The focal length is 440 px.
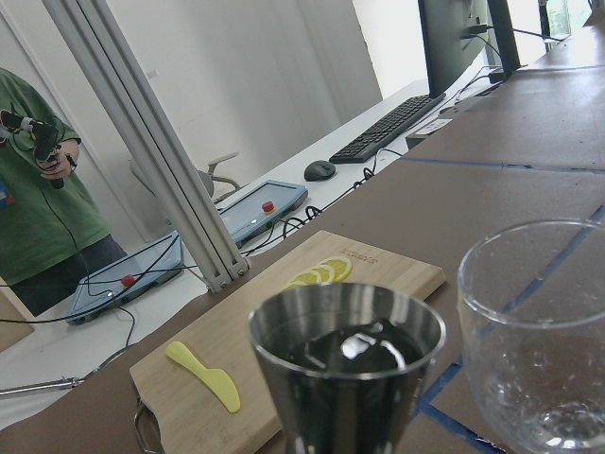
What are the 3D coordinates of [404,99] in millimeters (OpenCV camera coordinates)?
(360, -462, 1568)

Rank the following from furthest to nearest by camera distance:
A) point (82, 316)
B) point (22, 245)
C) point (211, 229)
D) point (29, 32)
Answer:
point (29, 32) → point (22, 245) → point (82, 316) → point (211, 229)

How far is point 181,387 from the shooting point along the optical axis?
48.2 cm

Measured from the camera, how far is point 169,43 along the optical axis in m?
2.418

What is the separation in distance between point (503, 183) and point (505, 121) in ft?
0.785

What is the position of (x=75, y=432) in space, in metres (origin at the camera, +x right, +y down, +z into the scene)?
(-0.268, 0.239, 0.515)

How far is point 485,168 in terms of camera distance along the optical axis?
67.0cm

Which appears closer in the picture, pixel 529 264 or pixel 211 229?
pixel 529 264

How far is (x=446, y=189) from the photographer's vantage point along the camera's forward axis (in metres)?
0.663

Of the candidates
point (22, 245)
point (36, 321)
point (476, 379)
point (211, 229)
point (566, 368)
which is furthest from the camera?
point (22, 245)

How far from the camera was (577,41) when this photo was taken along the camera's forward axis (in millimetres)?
1033

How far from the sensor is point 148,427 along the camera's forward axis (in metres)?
0.469

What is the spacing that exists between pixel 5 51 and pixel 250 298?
2156 millimetres

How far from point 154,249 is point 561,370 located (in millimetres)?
1105

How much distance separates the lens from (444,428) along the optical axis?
0.340 m

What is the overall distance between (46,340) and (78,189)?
668mm

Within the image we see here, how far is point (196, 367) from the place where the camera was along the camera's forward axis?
0.495m

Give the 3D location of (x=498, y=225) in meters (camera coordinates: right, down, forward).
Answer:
(0.238, -0.005, 0.534)

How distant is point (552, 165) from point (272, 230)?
59.6 cm

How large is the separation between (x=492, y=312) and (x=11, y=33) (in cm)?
253.1

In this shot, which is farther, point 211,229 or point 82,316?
point 82,316

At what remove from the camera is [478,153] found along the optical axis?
2.376 feet

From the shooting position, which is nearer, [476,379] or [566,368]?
[566,368]
